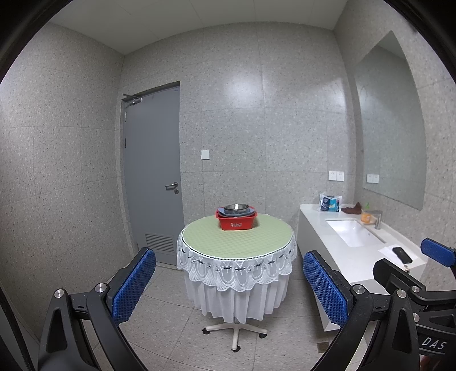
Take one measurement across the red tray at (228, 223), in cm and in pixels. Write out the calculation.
Real span ≈ 17.3 cm
Edge pixels: (219, 219), (253, 221)
Span in pixels = √((253 − 219)² + (221 − 219)²) = 34 px
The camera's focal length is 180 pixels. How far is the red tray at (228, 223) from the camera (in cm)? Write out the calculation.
Distance from the camera = focal length × real span ÷ span in pixels = 180 × 17.3 ÷ 34 = 91.6 cm
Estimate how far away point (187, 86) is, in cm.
150.2
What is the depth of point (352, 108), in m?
1.218
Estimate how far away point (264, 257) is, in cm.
64.4
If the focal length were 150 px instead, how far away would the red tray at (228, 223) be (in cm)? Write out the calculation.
Distance from the camera = focal length × real span ÷ span in pixels = 150 × 17.3 ÷ 34 = 76.3 cm
